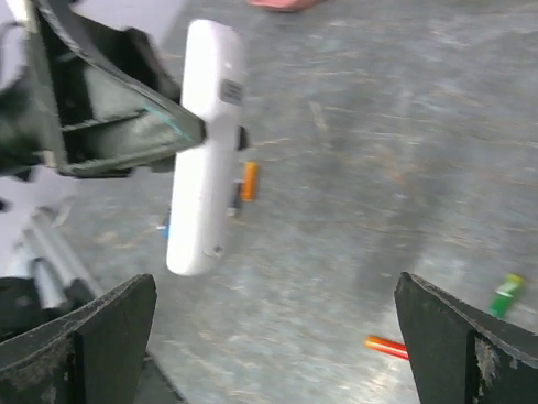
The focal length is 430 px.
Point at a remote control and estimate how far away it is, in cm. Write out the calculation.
Location: (205, 152)
Endpoints: (196, 274), (220, 24)
Apparent size = √((220 - 196)² + (274 - 24)²) = 251 px
True size ≈ 13.6 cm
Depth = focal length · true size / apparent size = 430 · 13.6 / 251 = 23.3 cm
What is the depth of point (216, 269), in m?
0.466
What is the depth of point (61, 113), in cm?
23.4
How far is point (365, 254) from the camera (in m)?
0.373
